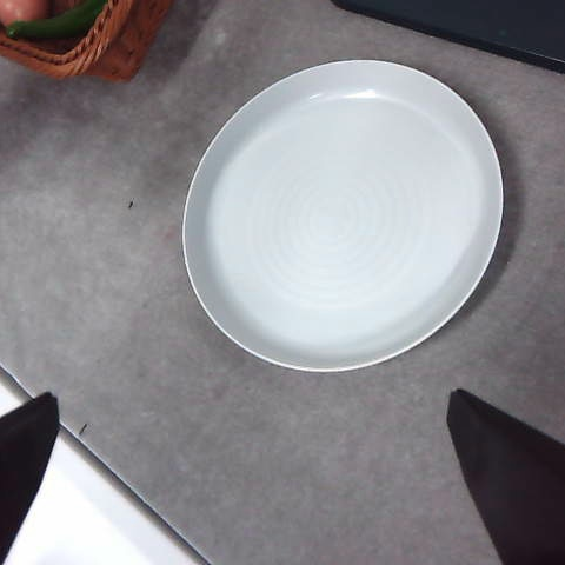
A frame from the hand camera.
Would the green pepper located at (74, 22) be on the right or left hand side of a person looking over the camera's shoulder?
Left.
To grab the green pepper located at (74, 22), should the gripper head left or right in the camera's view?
Left.
